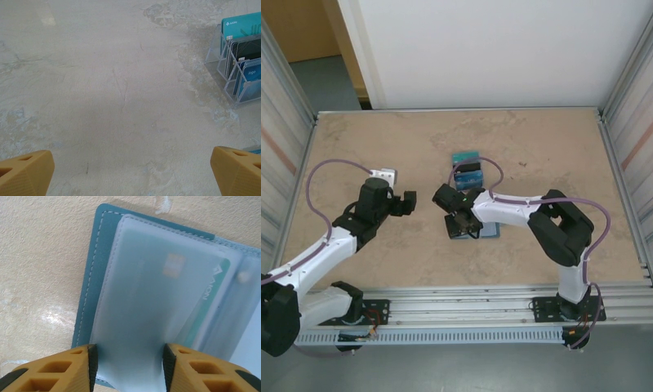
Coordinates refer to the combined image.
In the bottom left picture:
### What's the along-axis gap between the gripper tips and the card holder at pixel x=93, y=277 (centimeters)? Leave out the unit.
1.3

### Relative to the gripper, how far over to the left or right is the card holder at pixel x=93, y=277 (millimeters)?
21 left

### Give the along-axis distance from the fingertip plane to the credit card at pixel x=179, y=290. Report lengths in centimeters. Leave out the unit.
0.7

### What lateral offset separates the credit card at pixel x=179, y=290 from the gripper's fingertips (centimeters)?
2.5 right

